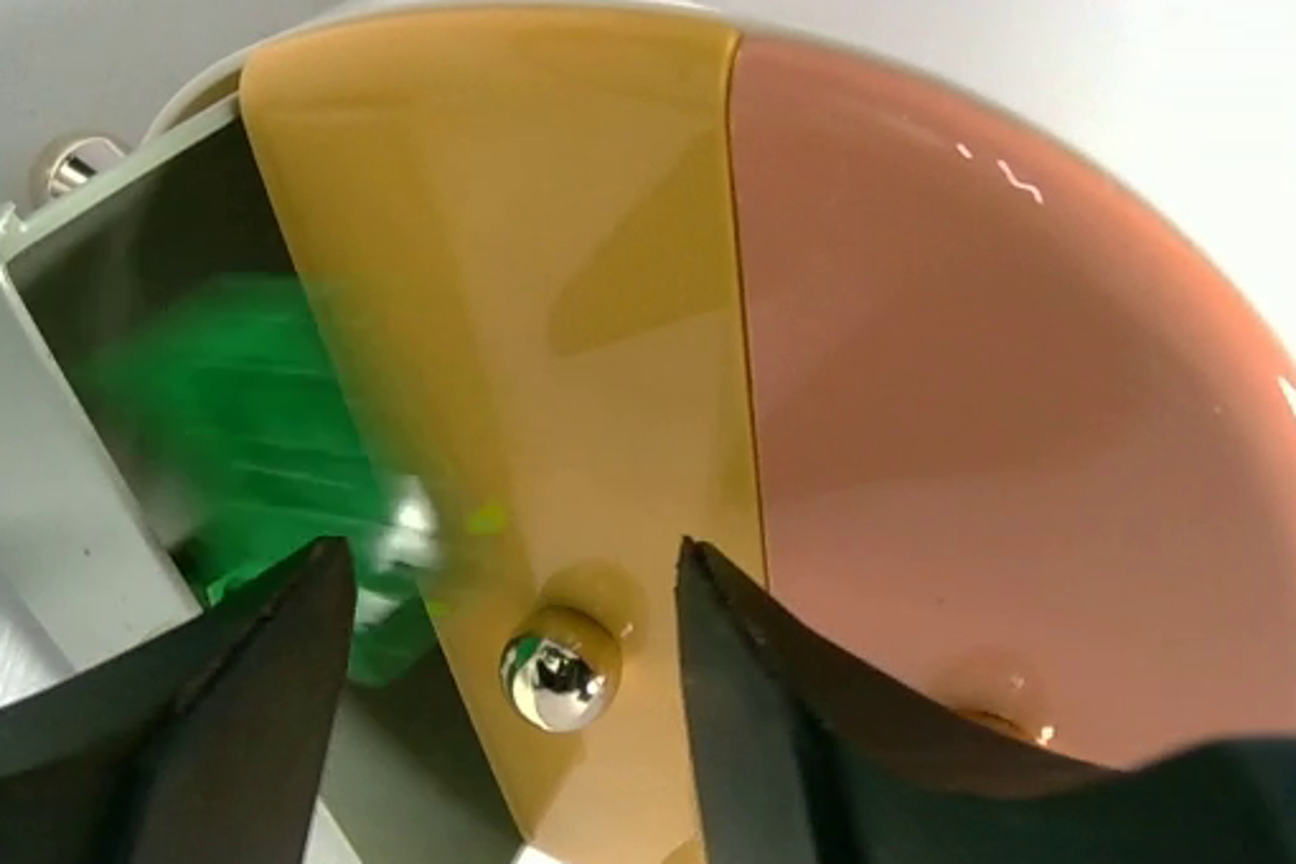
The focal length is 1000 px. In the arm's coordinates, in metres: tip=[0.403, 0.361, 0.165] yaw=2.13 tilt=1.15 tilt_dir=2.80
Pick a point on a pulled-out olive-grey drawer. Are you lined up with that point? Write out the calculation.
Pulled-out olive-grey drawer: at (31, 423)
Going straight down, the gripper lands at: (237, 494)
Gap right in the picture ≈ -0.031 m
Gap up in the picture ≈ 0.020 m
Picture right, in the arm's axes = (cos(yaw), sin(yaw)) = (cos(2.13), sin(2.13)) = (-0.531, 0.848)
Picture up, in the arm's axes = (-sin(yaw), cos(yaw)) = (-0.848, -0.531)
Move = gap right × picture right + gap up × picture up = -0.031 × (-0.531, 0.848) + 0.020 × (-0.848, -0.531) = (0.000, -0.037) m
Target = tip + move = (0.403, 0.361) + (0.000, -0.037) = (0.403, 0.324) m
Length of the move = √(0.000² + (-0.037)²) = 0.037 m
Lined up (within 0.02 m)? 0.037 ≥ 0.02, so no
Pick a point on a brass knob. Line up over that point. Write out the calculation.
Brass knob: at (557, 682)
Going straight down, the gripper lands at: (237, 494)
Gap right in the picture ≈ 0.024 m
Gap up in the picture ≈ -0.033 m
Picture right, in the arm's axes = (cos(yaw), sin(yaw)) = (cos(2.13), sin(2.13)) = (-0.531, 0.848)
Picture up, in the arm's axes = (-sin(yaw), cos(yaw)) = (-0.848, -0.531)
Move = gap right × picture right + gap up × picture up = 0.024 × (-0.531, 0.848) + (-0.033) × (-0.848, -0.531) = (0.015, 0.038) m
Target = tip + move = (0.403, 0.361) + (0.015, 0.038) = (0.418, 0.399) m
Length of the move = √(0.015² + 0.038²) = 0.041 m
Already lined up (within 0.02 m)? 0.041 ≥ 0.02, so no
